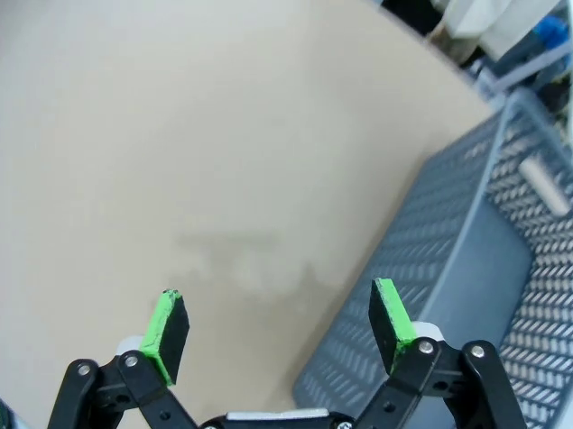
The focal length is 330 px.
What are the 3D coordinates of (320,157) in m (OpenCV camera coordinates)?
(0.031, -0.053, 0.298)

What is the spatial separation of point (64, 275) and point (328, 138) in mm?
271

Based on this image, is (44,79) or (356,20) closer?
(44,79)

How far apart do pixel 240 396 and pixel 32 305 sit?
20.6 centimetres

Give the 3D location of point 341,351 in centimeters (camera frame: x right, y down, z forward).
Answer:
(4.1, 10.1, 22.6)

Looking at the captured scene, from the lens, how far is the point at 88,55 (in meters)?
0.265

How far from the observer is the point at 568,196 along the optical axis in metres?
0.236

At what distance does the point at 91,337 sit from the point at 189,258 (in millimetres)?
116

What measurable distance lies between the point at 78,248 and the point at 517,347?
0.454m

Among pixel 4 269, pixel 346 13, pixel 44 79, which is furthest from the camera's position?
pixel 346 13

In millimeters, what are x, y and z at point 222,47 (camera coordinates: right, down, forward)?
(-63, -166, 293)

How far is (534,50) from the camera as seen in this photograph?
1.231 metres

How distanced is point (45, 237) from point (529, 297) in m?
0.513

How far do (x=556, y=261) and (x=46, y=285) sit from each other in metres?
0.533

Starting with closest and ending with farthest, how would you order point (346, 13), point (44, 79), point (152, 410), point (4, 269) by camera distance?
point (152, 410)
point (4, 269)
point (44, 79)
point (346, 13)

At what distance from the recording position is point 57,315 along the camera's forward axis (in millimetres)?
230

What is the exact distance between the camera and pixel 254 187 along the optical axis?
0.926 ft

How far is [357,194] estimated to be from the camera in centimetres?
30.1

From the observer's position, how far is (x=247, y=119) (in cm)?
28.9

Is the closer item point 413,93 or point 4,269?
point 4,269

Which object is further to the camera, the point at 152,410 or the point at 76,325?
the point at 76,325

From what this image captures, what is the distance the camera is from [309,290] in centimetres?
28.0

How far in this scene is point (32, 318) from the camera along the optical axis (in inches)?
8.81
